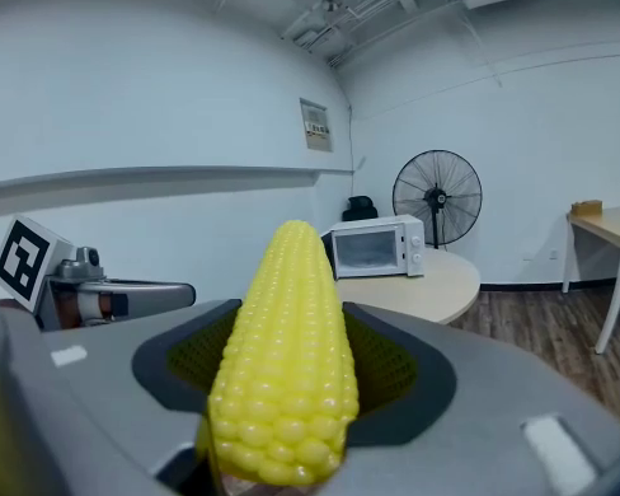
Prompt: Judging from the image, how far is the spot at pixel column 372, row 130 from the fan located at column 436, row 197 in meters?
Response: 1.22

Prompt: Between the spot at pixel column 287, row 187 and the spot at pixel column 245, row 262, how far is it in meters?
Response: 0.78

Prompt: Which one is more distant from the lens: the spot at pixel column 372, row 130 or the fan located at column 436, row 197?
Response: spot at pixel column 372, row 130

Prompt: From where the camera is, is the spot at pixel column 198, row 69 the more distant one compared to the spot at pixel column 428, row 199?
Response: no

